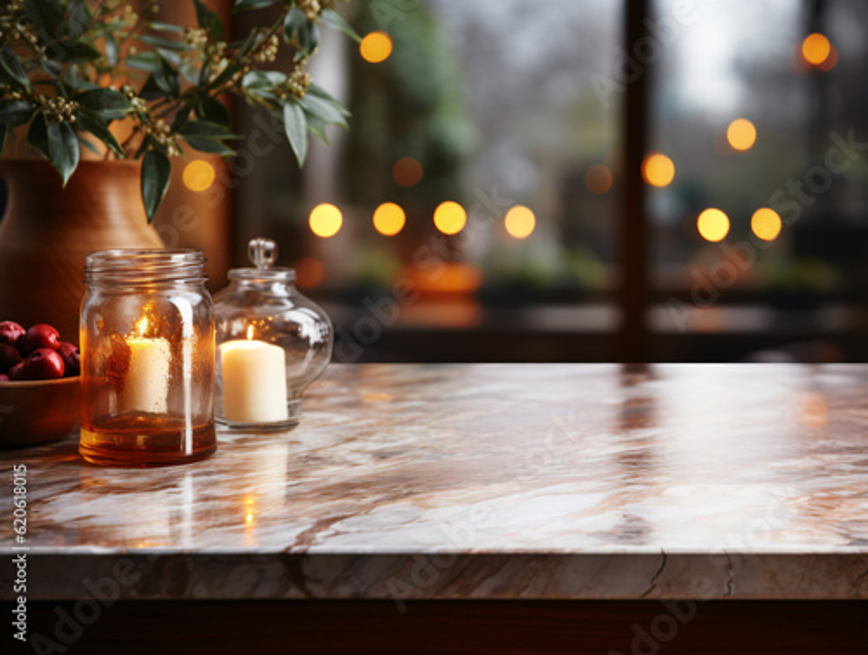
**If I'm looking through this camera, how far away is the glass jar at (146, 358)?**
91.0 centimetres

**Please estimate how far the glass jar lid at (263, 263) lies from the glass jar at (146, 358).**
15.2 centimetres

**Could you estimate how far the glass jar lid is from the camera?**
103.4 centimetres

**The cream colored candle at (146, 374): less than 40 centimetres from camera?**
nope

